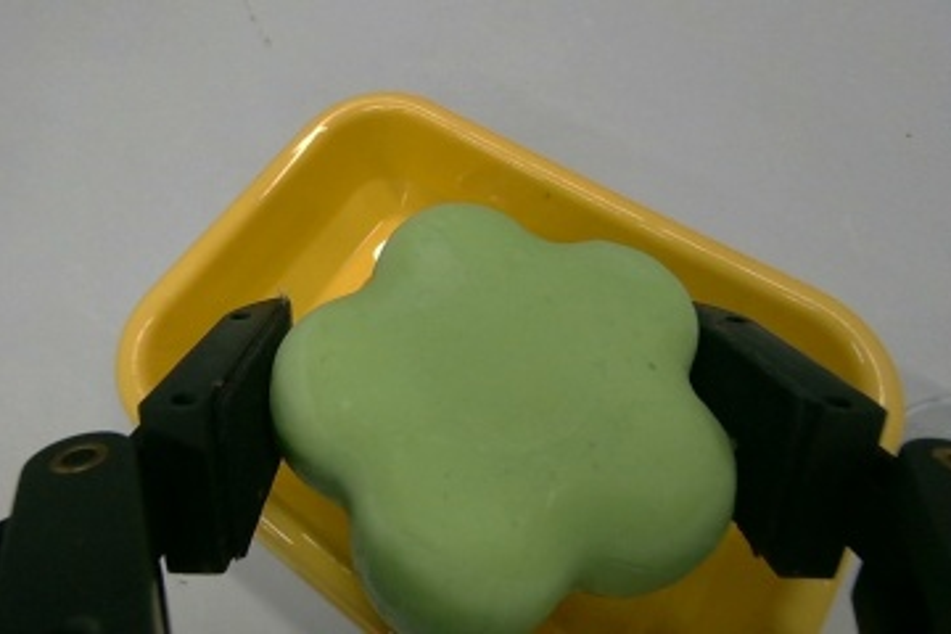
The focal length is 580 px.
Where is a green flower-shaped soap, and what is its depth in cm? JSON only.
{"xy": [495, 418], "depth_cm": 7.0}
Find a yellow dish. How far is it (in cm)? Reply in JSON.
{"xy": [389, 157], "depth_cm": 14.0}
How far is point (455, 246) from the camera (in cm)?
8.2
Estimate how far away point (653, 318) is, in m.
0.08
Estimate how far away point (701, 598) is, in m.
0.11
